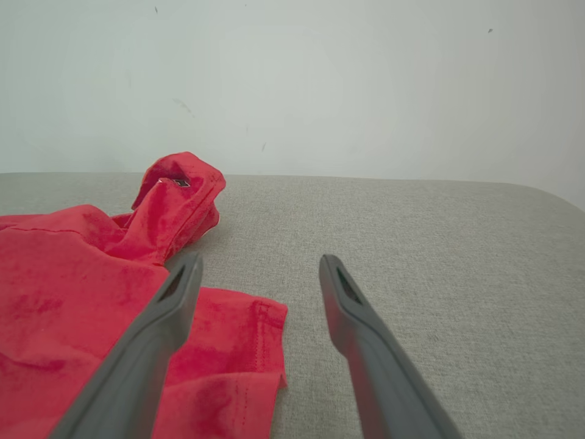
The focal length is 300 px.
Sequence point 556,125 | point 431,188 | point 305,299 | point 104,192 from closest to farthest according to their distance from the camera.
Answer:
point 305,299 < point 104,192 < point 431,188 < point 556,125

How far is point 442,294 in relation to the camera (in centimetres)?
23.0

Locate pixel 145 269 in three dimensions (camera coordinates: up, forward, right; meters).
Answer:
(-0.031, 0.179, -0.091)

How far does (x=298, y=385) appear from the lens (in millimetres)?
170

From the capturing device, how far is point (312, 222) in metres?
0.31

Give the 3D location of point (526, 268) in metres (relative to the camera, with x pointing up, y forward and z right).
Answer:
(-0.041, 0.264, 0.195)

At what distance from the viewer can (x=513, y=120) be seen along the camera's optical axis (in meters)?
0.55

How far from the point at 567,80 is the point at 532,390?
0.57 meters

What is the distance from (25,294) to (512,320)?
1.051ft

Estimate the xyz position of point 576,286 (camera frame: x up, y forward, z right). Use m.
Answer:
(-0.053, 0.249, 0.224)

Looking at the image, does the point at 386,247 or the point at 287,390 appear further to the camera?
the point at 386,247

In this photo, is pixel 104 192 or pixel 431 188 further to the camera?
pixel 431 188

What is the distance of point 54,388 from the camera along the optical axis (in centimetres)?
14.5

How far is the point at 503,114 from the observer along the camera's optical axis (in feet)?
1.80

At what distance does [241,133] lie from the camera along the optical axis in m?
0.59

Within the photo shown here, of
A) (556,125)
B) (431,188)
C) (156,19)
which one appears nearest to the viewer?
(431,188)

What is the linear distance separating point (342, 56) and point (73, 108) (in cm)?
54.6

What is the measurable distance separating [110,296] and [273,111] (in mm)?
467

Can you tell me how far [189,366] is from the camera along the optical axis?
158 mm

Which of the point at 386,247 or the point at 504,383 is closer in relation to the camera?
the point at 504,383

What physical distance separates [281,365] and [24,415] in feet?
0.45

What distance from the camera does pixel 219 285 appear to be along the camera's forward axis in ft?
0.73

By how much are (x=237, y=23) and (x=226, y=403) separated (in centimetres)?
55.3
